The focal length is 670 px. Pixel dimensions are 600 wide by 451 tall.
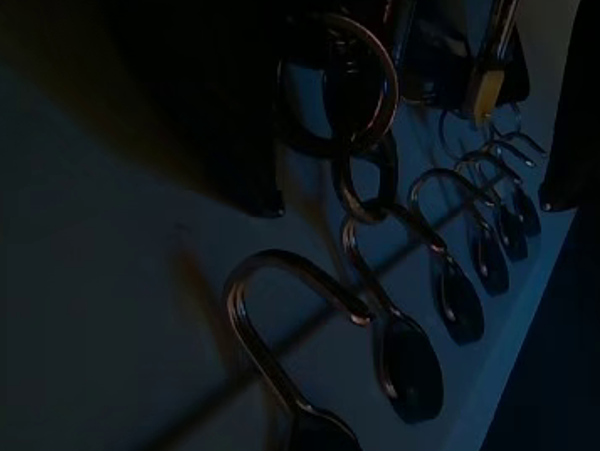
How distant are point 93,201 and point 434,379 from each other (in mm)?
85

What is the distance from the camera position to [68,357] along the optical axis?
7.6 cm

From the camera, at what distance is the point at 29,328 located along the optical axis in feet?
0.242

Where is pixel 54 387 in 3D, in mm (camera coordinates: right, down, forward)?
(-27, 18, 73)

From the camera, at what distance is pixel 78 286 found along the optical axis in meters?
0.080

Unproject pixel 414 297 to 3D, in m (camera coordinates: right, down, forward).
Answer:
(0.026, 0.016, 0.146)

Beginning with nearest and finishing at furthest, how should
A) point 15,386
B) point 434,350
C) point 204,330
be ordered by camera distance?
point 15,386 → point 204,330 → point 434,350

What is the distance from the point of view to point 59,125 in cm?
8.5

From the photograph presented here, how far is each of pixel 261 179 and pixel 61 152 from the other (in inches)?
0.98

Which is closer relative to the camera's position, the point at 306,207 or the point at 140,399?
the point at 140,399

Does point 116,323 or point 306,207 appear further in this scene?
point 306,207

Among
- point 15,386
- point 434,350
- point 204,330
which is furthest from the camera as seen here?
point 434,350

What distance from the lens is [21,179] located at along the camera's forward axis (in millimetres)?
78

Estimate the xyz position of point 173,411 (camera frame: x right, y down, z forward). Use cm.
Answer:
(-1.6, 2.3, 8.3)

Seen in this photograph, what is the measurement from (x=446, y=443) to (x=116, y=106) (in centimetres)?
9.8

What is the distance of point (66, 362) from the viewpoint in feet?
0.247

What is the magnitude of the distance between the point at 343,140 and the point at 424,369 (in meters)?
0.051

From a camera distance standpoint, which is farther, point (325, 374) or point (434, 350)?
point (434, 350)

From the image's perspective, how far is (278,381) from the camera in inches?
3.75

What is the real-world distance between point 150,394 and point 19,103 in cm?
3.8

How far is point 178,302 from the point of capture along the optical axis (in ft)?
0.297

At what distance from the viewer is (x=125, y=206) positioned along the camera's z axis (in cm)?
8.9

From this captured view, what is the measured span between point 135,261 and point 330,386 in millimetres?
39
